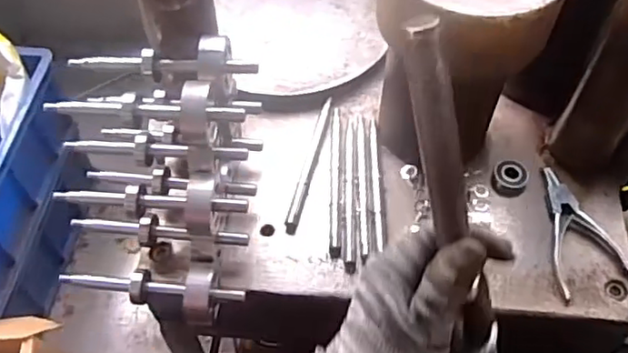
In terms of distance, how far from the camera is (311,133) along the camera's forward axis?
653 millimetres

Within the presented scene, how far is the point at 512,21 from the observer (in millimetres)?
455

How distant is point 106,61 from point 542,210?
1.414 feet

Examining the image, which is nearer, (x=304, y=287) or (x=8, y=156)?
(x=304, y=287)

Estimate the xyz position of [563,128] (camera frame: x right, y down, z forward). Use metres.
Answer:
(0.249, -0.048, 0.621)

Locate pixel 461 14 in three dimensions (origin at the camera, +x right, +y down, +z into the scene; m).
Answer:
(0.107, -0.117, 0.450)

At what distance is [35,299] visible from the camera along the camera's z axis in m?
0.95

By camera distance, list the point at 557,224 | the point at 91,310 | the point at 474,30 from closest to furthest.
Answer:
the point at 474,30 < the point at 557,224 < the point at 91,310

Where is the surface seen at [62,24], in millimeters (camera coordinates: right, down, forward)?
(-553, -334, 1363)

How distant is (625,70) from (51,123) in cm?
79.4

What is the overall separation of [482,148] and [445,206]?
0.993ft

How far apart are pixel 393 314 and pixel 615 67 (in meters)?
0.32

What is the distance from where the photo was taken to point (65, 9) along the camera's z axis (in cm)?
133.1

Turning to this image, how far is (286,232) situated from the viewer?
600 millimetres

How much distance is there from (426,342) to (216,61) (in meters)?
0.29

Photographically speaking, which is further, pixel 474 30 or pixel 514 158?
pixel 514 158

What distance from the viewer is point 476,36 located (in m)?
0.46

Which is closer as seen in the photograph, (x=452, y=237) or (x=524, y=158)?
(x=452, y=237)

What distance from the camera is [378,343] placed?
0.37m

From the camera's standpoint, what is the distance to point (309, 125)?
0.66m

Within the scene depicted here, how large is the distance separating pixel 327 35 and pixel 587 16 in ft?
0.91

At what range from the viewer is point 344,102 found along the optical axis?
0.69 m

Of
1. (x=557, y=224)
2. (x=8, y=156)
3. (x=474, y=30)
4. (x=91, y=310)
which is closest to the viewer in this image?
(x=474, y=30)
